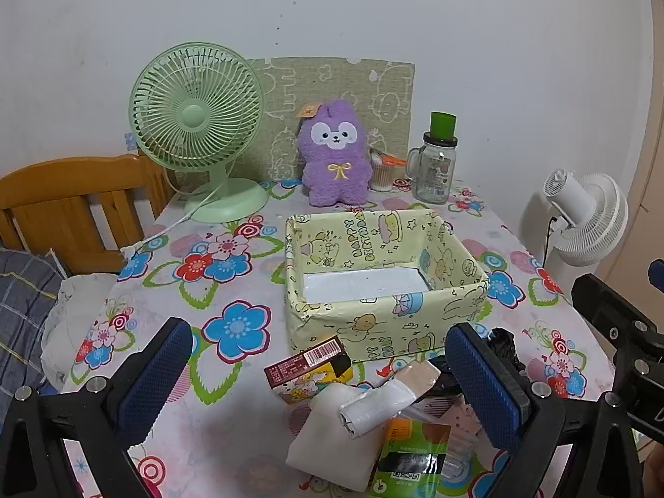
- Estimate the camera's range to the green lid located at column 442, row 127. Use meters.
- about 0.532 m
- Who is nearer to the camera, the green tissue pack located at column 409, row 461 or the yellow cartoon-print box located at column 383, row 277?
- the green tissue pack
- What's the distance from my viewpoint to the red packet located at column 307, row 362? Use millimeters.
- about 242 mm
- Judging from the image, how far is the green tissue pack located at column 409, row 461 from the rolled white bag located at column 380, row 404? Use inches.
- about 2.2 in
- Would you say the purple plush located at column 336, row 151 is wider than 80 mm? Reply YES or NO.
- YES
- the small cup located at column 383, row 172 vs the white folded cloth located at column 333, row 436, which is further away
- the small cup
